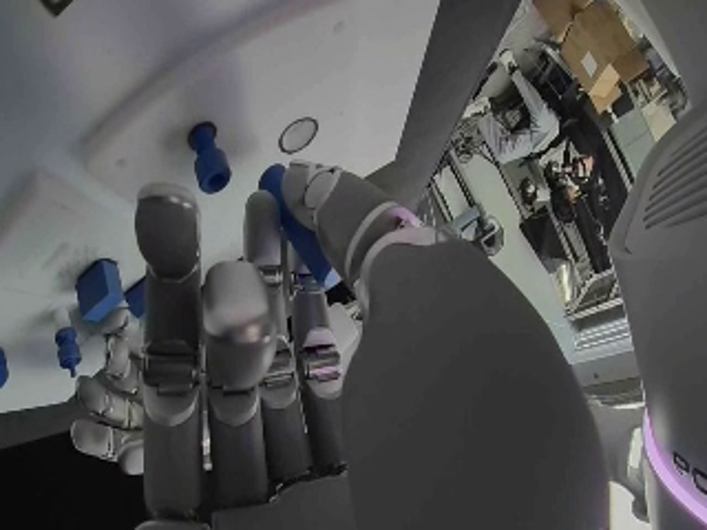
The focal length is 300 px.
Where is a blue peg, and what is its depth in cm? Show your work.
Pixel: (210, 160)
Endpoints: (201, 125), (217, 191)
Size in pixels = √((217 − 201)² + (191 − 125)²) = 68 px
Actual size ≈ 2.2 cm
Distance from the camera = focal length × actual size ÷ size in pixels = 300 × 2.2 ÷ 68 = 9.7 cm
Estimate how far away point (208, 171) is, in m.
0.09
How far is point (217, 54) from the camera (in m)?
0.08
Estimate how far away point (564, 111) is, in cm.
192.8
